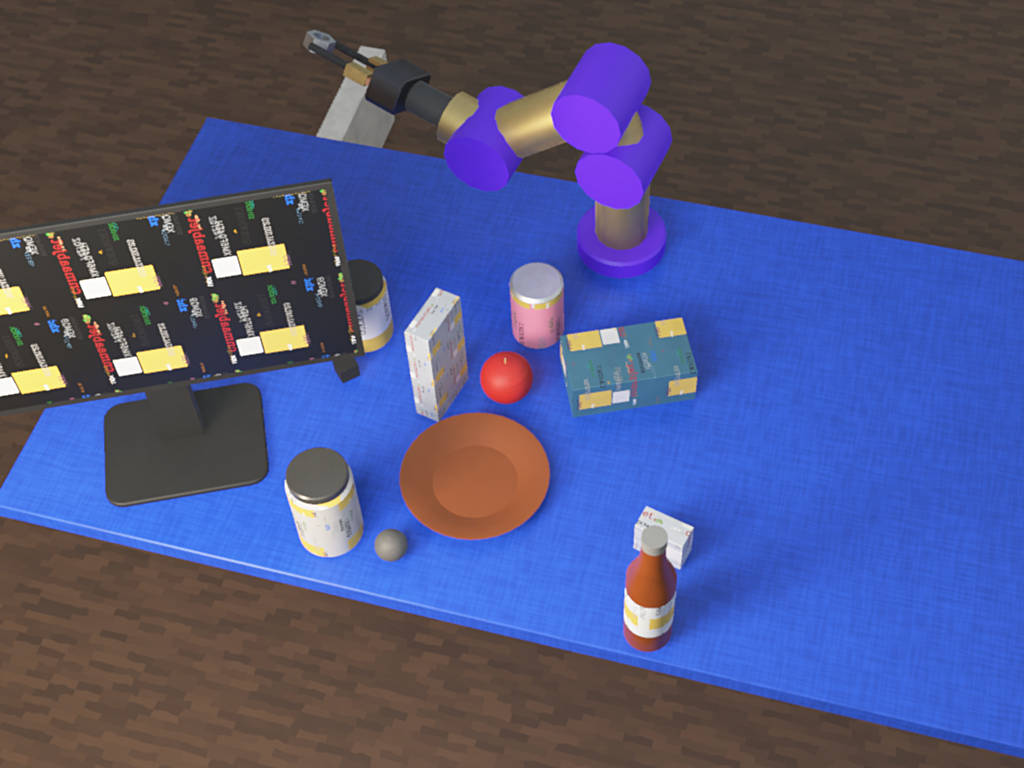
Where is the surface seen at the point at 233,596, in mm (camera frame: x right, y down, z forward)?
(-544, 415, 2928)

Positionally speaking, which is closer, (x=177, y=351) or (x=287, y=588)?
(x=177, y=351)

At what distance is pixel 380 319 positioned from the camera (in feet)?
6.874

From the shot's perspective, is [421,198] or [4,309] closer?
[4,309]

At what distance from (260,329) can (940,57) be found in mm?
2439

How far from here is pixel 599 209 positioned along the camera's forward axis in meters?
2.150

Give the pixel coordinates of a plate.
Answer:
(474, 476)

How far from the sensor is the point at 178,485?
2.010 meters

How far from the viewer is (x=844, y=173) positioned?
3.527 metres

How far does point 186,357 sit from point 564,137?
0.584 meters

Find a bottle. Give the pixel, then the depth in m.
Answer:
[650,593], 1.736 m

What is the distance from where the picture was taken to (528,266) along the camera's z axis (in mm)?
2082

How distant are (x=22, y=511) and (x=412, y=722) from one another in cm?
99.7

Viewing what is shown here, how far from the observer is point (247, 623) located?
2.892m

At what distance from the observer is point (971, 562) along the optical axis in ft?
6.262

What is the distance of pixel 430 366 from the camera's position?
1963 millimetres

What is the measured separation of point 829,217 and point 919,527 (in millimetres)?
1623

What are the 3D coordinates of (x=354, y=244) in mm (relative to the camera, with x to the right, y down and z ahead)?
(-238, -211, 2264)

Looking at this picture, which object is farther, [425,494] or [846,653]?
[425,494]
